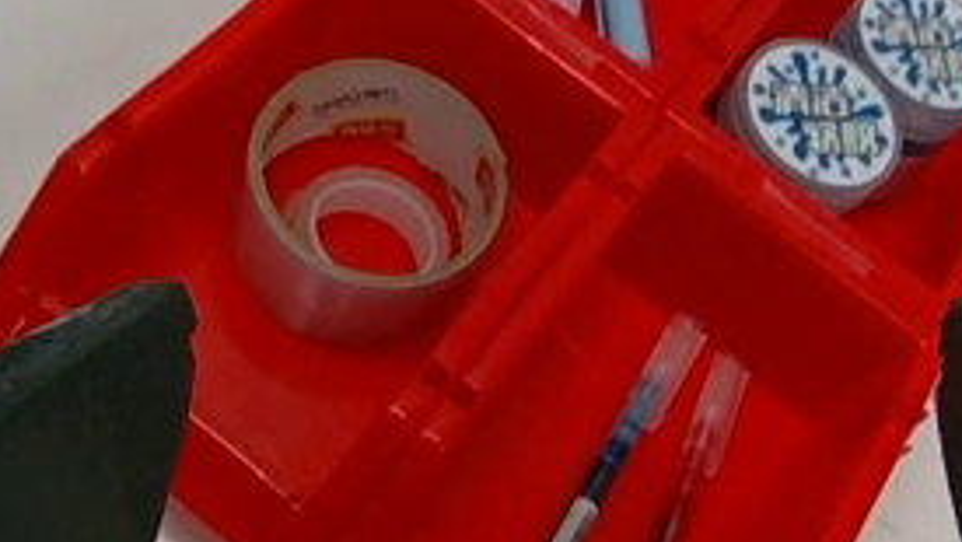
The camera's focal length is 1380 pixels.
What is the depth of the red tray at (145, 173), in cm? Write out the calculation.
Actual size ≈ 23.8 cm
Opposite edges: (250, 0), (876, 495)
Size in the image = √((876 - 250)² + (495 - 0)²) = 798 px
Distance from the camera = focal length × actual size / size in the image = 1380 × 23.8 / 798 = 41.2 cm
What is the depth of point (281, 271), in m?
0.42
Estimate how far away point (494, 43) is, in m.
0.45
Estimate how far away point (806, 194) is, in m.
0.47
